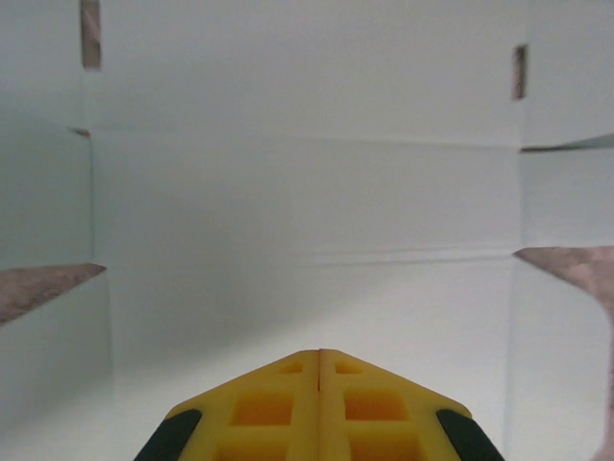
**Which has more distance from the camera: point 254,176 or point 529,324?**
Point 529,324.

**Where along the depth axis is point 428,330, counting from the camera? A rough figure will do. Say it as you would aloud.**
One hundred forty millimetres.

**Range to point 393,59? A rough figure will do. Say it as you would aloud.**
One hundred thirty millimetres.

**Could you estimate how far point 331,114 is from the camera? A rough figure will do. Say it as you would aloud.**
One hundred twenty-seven millimetres.

